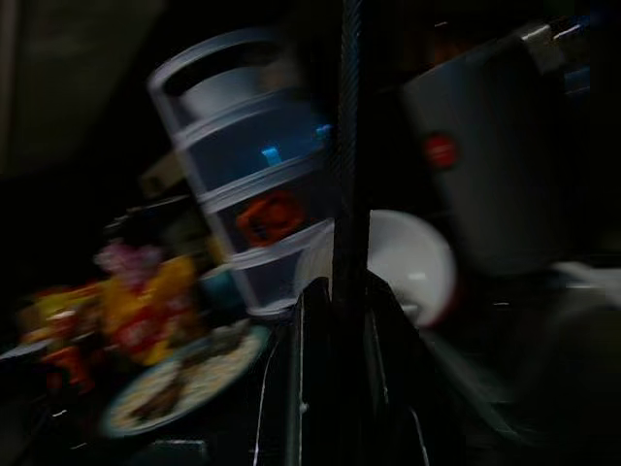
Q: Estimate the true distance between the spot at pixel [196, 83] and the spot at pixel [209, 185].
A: That's roughly 14.6 cm.
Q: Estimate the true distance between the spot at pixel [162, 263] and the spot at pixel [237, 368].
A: That's roughly 33.8 cm.
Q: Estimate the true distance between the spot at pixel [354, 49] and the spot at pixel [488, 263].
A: That's roughly 35.8 cm.
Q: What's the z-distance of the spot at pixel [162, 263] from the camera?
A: Looks like 73.0 cm.
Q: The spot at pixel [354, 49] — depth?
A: I'd say 7.1 cm.
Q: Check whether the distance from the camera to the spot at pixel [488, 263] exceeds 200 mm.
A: yes
